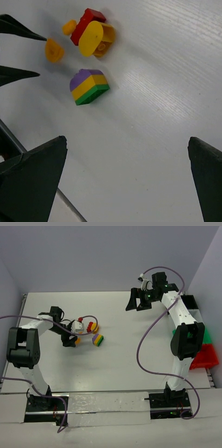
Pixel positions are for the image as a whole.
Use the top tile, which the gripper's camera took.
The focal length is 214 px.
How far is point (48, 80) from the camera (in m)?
0.477
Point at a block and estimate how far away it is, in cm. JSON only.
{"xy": [89, 86], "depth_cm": 36.9}
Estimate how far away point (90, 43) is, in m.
0.351
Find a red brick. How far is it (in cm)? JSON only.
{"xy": [86, 22], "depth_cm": 34.9}
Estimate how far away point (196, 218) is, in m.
0.333
